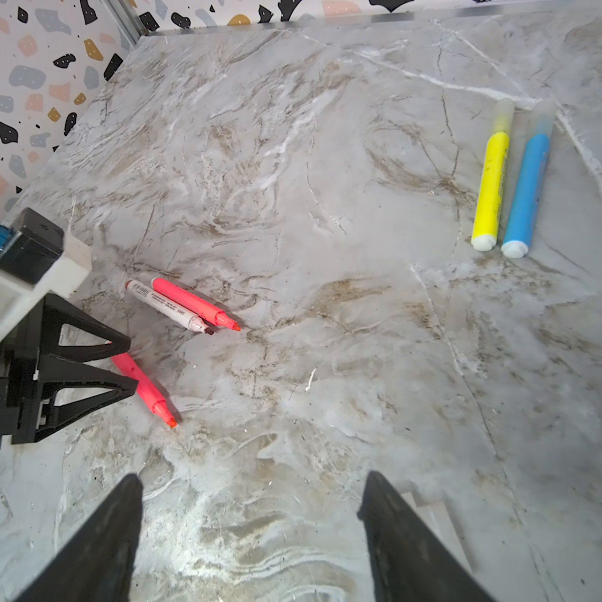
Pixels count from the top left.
The gripper's vertical error to the yellow pen at (489, 182), expressed in its own frame, is 0.04 m up.
Depth-wise, along the approach, the yellow pen at (489, 182) lies in front of the fingers by 0.21 m.
From the hand's current position, the blue pen at (526, 192) is to the right.
Laterally, the yellow pen at (489, 182) lies away from the gripper tips by 0.19 m to the right.
Only counting the approach direction, the blue pen at (526, 192) is forward of the fingertip plane by 0.19 m.
